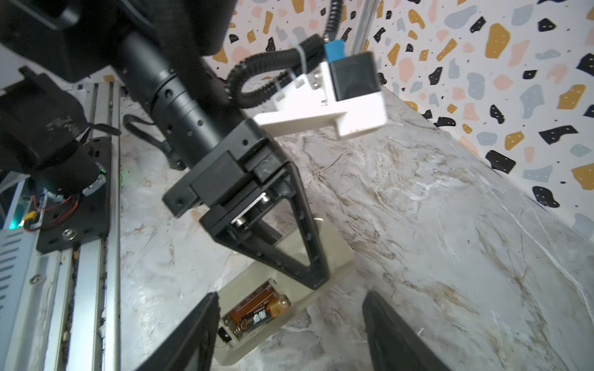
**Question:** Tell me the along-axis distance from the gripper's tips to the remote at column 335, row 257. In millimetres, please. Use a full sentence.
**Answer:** The gripper's remaining advance to be level with the remote at column 335, row 257 is 47 millimetres.

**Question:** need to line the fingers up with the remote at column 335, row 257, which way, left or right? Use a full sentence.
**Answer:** To line up with the remote at column 335, row 257, the gripper must shift right.

